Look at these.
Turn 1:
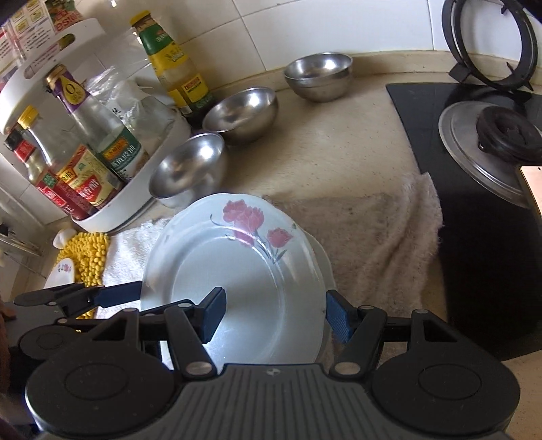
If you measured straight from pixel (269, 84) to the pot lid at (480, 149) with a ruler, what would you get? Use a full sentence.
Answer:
A straight line from pixel (269, 84) to the pot lid at (480, 149) would be 37.7 cm long.
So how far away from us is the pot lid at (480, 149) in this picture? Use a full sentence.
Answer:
The camera's distance to the pot lid at (480, 149) comes out to 20.1 cm.
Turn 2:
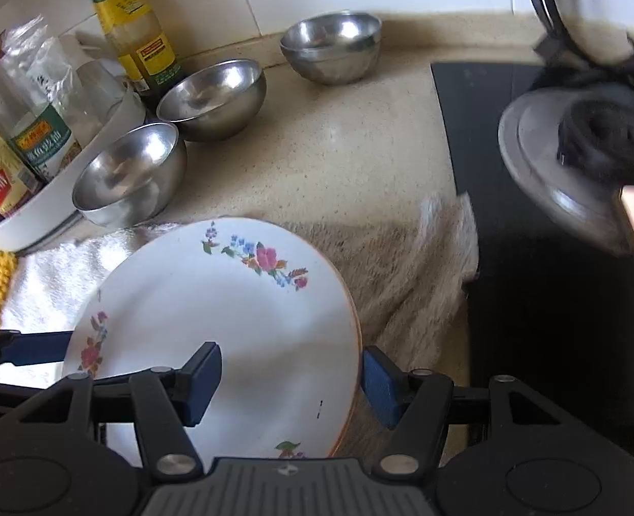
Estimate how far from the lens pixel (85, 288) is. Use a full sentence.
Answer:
In this image, the depth of pixel (85, 288) is roughly 28.2 cm.
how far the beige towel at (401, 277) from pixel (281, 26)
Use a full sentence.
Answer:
Taking depth into account, the beige towel at (401, 277) and pixel (281, 26) are 38.2 cm apart.
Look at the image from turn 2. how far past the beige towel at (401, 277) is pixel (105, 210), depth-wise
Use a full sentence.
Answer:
Subtracting the depth of the beige towel at (401, 277) from that of pixel (105, 210) gives 5.4 cm.
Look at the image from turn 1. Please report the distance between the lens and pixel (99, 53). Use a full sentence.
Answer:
The range from the camera to pixel (99, 53) is 34.4 cm.
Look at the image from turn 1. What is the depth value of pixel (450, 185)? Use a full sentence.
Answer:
Pixel (450, 185) lies at roughly 20.4 cm from the camera.
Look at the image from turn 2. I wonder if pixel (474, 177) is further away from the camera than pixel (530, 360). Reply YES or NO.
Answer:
YES
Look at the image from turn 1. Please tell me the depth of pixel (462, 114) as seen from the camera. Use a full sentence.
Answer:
The range from the camera to pixel (462, 114) is 23.6 cm.
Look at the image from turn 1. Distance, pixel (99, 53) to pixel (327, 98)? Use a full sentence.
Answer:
The real-world distance between pixel (99, 53) and pixel (327, 98) is approximately 50.5 cm.
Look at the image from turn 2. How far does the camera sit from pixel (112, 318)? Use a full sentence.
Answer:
The z-distance from the camera to pixel (112, 318) is 18.4 cm.
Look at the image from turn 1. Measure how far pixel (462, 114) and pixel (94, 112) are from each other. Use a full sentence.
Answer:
A straight line from pixel (462, 114) to pixel (94, 112) would be 50.2 cm long.
